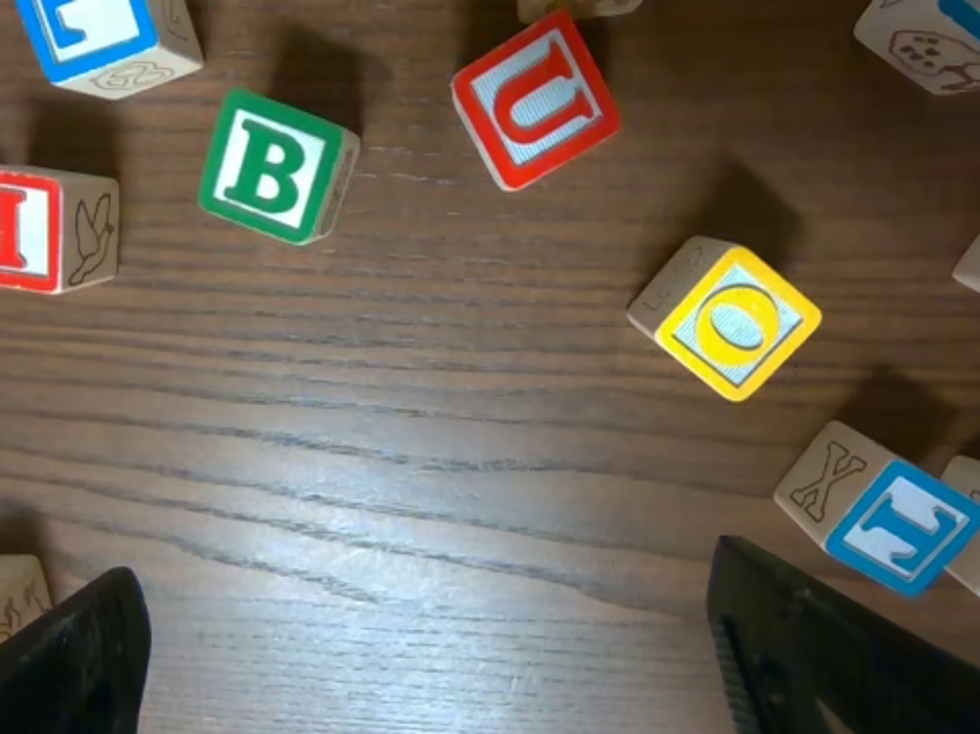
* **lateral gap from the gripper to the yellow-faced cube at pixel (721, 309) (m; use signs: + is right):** +0.076
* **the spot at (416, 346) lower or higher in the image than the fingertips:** higher
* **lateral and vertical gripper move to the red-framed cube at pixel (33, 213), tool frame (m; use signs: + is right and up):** (-0.095, +0.037)
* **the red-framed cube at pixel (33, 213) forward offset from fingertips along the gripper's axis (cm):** 9.5
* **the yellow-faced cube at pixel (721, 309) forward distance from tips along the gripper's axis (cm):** 8.0
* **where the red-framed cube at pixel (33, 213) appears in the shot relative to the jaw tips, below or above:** above
